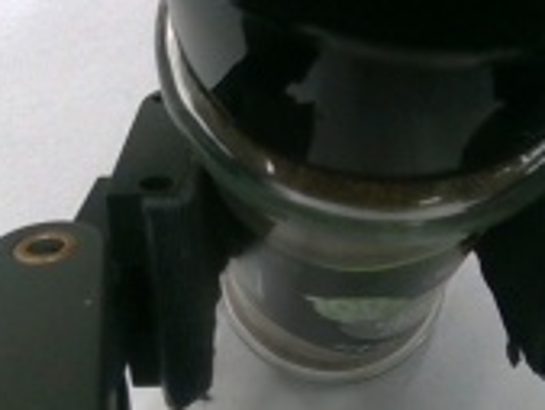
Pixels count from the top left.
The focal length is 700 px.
Comparing the spot at (440, 20) with the spot at (127, 85), the nearer to the camera is the spot at (440, 20).
Comparing the spot at (369, 288) with the spot at (37, 1), the nearer to the camera is the spot at (369, 288).
Comparing the spot at (85, 395) with the spot at (30, 108), the nearer to the camera is the spot at (85, 395).
